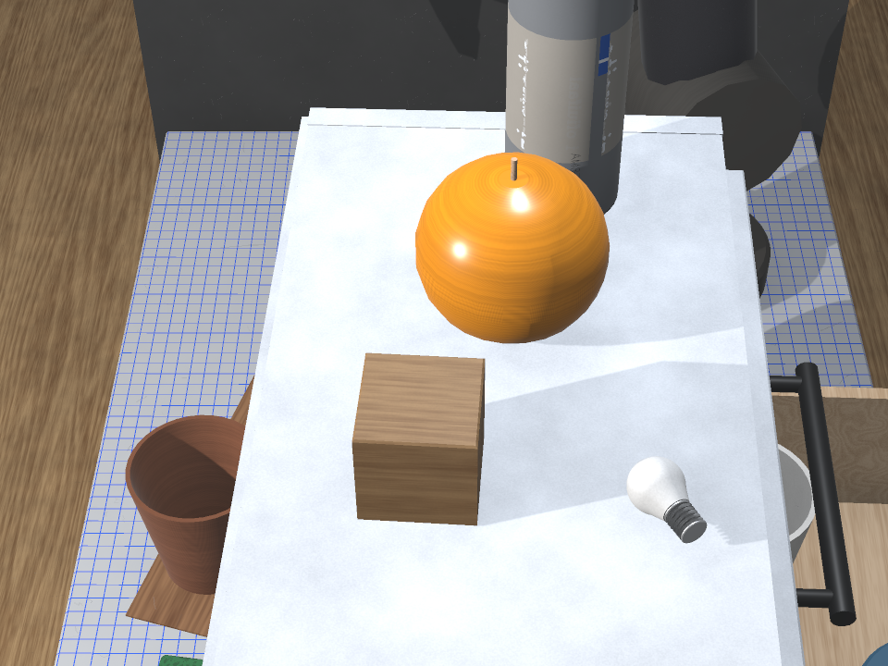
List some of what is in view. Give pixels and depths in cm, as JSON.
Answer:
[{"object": "bulb", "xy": [665, 496], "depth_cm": 62.2}, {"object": "block", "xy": [419, 438], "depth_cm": 60.6}]

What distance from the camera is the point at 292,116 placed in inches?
57.26

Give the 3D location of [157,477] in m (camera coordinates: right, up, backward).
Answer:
(-0.191, -0.096, -1.101)

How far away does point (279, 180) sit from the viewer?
1.418 metres

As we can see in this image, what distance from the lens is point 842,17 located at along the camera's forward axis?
4.515 ft

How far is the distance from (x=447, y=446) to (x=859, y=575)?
0.415 m

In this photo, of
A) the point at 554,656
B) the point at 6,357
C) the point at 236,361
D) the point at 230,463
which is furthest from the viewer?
the point at 6,357

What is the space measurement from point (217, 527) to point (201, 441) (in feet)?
0.270

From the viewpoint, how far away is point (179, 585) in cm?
111.0

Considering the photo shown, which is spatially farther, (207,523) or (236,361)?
(236,361)

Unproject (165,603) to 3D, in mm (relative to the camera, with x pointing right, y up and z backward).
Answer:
(-186, -181, -1102)

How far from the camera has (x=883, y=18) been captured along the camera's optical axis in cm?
270.8

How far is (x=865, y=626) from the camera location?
90.9 cm

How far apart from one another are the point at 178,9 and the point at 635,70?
41.4 cm

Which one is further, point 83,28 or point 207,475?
point 83,28

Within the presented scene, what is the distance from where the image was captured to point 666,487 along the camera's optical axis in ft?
2.043

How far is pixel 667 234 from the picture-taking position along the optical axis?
2.477ft

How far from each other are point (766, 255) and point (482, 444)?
69.4 cm
